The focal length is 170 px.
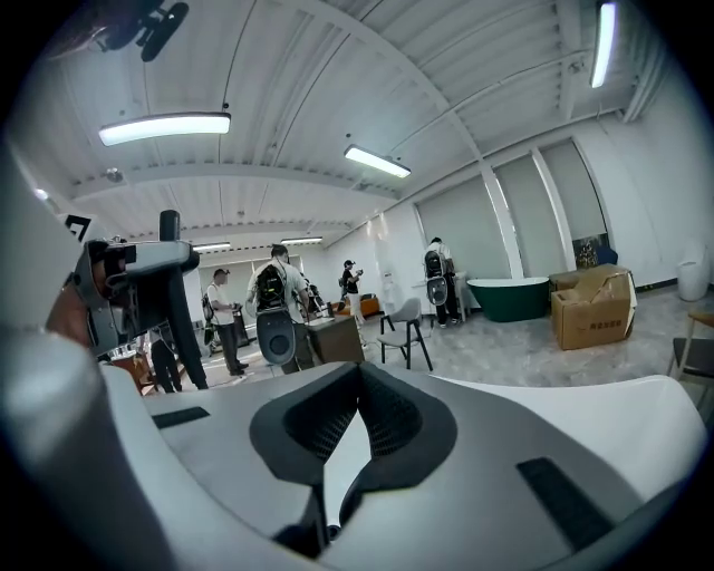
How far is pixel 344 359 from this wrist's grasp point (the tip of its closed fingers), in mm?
1660

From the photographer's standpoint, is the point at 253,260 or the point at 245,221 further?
the point at 253,260

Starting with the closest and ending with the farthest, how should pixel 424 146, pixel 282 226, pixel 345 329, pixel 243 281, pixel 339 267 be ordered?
pixel 345 329, pixel 424 146, pixel 282 226, pixel 243 281, pixel 339 267

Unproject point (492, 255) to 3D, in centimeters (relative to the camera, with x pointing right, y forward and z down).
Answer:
(241.6, 256.1, -42.1)

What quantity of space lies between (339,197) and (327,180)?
2.848 feet

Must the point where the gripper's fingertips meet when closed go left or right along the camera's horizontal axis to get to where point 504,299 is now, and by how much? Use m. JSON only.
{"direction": "right", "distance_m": 2.066}

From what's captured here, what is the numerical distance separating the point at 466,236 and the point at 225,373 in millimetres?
5108

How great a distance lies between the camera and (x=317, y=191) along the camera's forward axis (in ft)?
9.408

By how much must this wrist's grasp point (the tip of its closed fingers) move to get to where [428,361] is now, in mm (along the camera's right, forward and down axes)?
(740, 1469, 803)

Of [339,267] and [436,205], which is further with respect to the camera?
[339,267]

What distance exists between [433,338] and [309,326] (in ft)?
5.853

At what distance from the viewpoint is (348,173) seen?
8.427 ft

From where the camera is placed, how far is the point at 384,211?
411.3 cm

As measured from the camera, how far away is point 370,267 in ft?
15.686

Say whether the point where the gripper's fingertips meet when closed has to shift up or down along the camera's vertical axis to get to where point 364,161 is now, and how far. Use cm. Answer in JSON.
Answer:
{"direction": "up", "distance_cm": 153.8}

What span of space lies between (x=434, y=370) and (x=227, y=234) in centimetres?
434.5

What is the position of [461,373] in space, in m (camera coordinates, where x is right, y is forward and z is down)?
(1.018, 1.393, 0.927)

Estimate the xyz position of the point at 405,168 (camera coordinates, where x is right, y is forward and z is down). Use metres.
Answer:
(0.703, 2.202, -1.638)

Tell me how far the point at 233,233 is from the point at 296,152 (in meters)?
2.386

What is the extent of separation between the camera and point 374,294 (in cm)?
484.3

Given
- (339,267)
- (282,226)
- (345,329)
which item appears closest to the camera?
(345,329)

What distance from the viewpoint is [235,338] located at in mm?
2365

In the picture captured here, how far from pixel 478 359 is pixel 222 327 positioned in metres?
3.476

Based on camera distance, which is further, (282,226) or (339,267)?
(339,267)

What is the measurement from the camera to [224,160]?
1.493 m

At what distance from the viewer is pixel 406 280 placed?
3910mm

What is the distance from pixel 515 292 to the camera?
1.816 m
